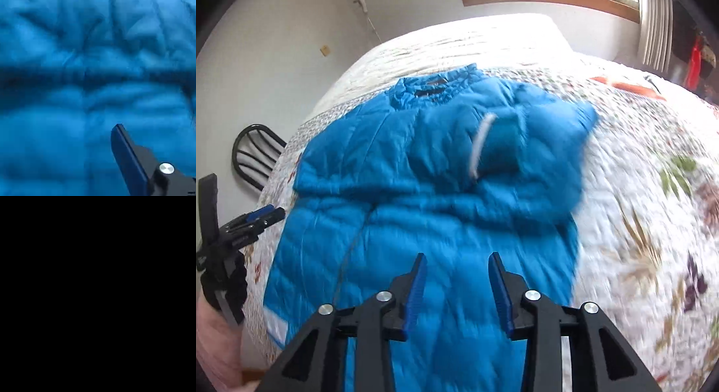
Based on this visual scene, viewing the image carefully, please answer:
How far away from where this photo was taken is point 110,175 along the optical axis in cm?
16.6

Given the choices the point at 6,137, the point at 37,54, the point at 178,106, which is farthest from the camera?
the point at 178,106

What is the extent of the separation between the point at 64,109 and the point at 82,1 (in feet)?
0.392

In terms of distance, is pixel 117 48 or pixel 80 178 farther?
pixel 117 48

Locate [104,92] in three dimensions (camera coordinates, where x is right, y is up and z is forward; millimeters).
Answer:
(6, 5, 196)

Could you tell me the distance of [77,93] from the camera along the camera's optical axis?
188 millimetres

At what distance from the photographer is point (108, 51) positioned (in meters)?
0.209

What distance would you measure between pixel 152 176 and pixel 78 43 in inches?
6.13

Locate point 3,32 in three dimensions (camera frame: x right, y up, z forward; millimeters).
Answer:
(-88, 61, 173)

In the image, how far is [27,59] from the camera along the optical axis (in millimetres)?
174

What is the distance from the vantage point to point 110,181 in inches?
6.44

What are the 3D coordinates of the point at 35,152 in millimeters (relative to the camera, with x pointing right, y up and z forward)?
(-47, -44, 154)

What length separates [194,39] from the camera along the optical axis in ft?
0.793

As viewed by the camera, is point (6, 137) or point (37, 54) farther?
point (37, 54)

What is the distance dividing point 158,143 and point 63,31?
0.464 ft

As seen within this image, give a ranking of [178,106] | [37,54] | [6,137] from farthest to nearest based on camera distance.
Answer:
[178,106]
[37,54]
[6,137]

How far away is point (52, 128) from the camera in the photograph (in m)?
0.167

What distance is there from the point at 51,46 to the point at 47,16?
0.109ft

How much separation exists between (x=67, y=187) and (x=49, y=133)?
0.155 ft

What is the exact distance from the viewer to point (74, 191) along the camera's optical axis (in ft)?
0.502

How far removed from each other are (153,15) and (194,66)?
7.8cm

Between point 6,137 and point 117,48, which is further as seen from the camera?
point 117,48

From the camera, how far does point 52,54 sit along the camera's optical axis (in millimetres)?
188
